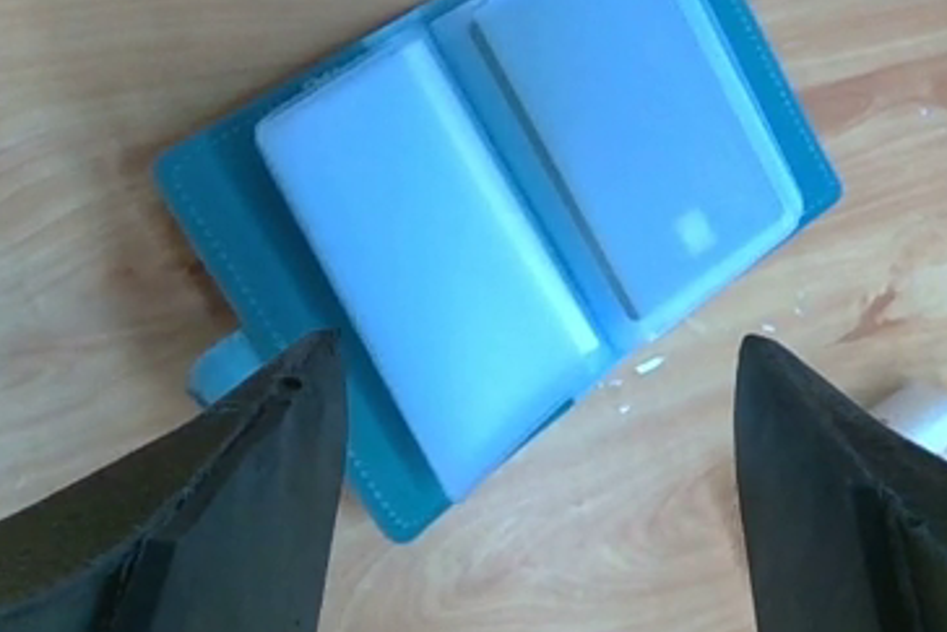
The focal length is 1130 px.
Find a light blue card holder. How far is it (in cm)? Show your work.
Location: (500, 188)
Edges: (203, 394), (777, 61)
Apparent size = sqrt((777 - 203)^2 + (394 - 61)^2) = 664 px
True size: about 17.2 cm
Depth = focal length * true size / apparent size = 1130 * 17.2 / 664 = 29.3 cm
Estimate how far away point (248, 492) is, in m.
0.10
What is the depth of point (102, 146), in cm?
25.0
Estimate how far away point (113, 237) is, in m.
0.25
